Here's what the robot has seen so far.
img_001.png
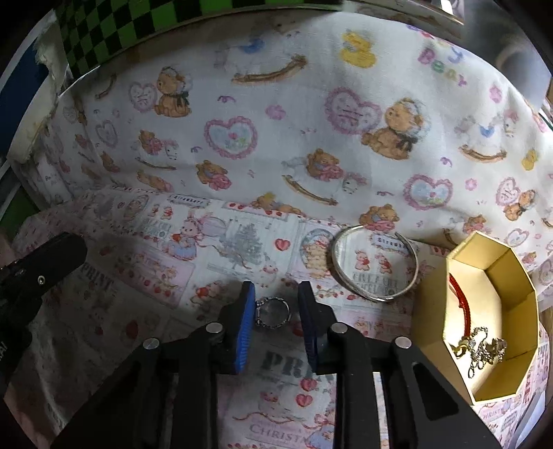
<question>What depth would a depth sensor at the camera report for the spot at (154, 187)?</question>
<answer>From where the picture was taken, the spot at (154, 187) is about 18.2 centimetres away.</answer>
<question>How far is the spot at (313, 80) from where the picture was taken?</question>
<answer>The scene depth at the spot at (313, 80) is 8.0 centimetres.</answer>
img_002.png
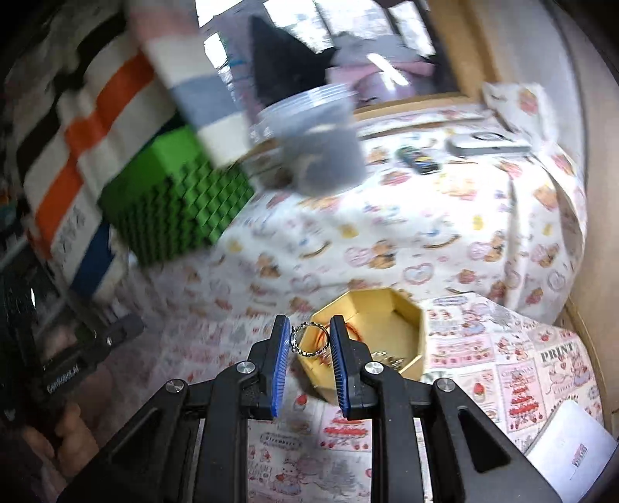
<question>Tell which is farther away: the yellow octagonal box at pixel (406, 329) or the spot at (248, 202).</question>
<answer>Comparing the spot at (248, 202) and the yellow octagonal box at pixel (406, 329), the more distant object is the spot at (248, 202).</answer>
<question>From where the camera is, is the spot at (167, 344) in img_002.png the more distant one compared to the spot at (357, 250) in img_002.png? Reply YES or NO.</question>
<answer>YES</answer>
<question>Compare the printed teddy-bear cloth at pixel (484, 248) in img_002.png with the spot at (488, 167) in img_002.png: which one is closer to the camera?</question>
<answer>Between the spot at (488, 167) in img_002.png and the printed teddy-bear cloth at pixel (484, 248) in img_002.png, the nearer to the camera turns out to be the spot at (488, 167) in img_002.png.</answer>
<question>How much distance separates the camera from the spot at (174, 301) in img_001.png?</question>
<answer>The spot at (174, 301) in img_001.png lies at roughly 12.2 centimetres from the camera.</answer>
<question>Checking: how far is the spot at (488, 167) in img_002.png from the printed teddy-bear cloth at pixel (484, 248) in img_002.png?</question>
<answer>Straight-line distance, the spot at (488, 167) in img_002.png to the printed teddy-bear cloth at pixel (484, 248) in img_002.png: 8.3 centimetres.</answer>
